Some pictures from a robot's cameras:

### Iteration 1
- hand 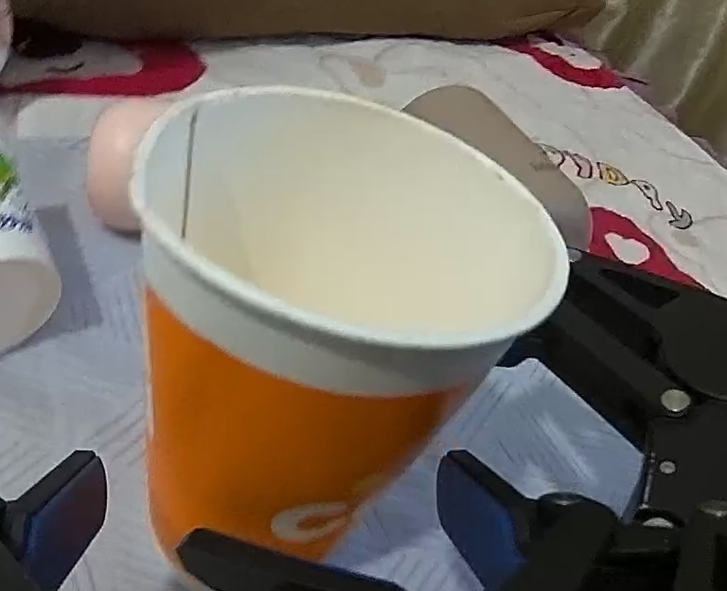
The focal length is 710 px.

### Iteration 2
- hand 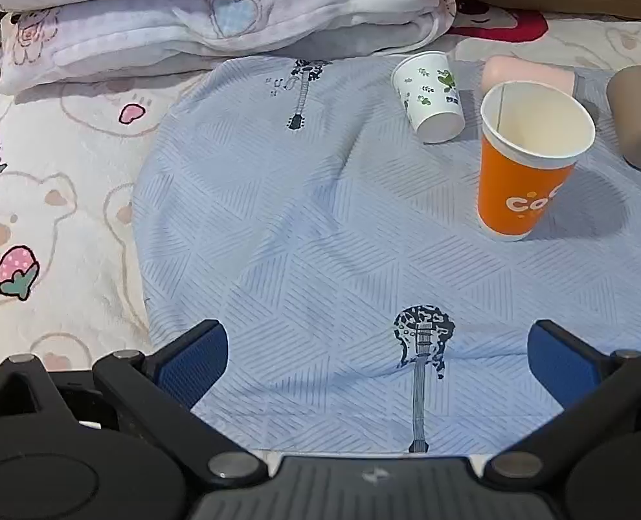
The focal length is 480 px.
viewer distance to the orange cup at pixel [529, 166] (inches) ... 12.9
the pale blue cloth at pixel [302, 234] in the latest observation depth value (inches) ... 18.0
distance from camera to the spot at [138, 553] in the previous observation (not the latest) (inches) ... 8.1
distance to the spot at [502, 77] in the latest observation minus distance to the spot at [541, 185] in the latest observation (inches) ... 5.0
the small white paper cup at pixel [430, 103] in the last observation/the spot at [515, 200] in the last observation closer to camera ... spot at [515, 200] in the last observation
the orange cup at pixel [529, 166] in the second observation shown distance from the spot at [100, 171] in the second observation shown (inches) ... 19.0
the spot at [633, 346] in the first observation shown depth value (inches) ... 7.3
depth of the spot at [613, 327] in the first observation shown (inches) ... 7.5
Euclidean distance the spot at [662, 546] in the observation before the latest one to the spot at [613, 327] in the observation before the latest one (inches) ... 4.2
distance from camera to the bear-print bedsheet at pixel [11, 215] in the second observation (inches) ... 20.7
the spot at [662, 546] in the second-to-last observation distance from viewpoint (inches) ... 3.6
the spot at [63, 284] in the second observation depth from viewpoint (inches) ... 18.6
